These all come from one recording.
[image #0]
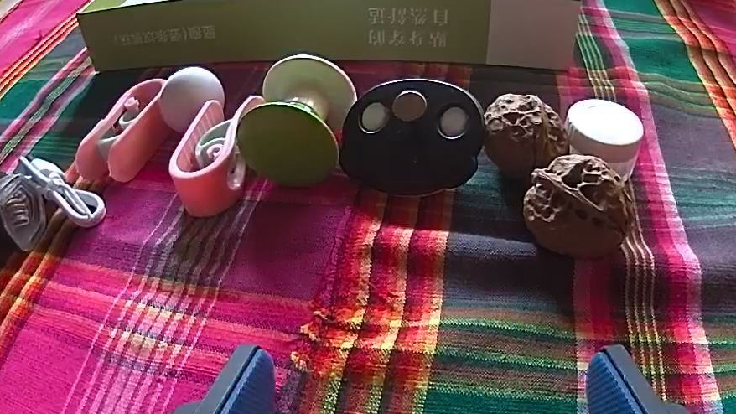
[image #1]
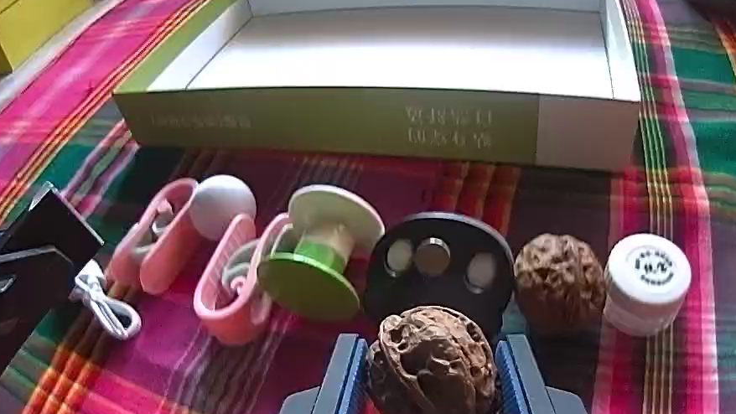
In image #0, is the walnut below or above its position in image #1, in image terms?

Above.

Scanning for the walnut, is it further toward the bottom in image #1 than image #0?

Yes.

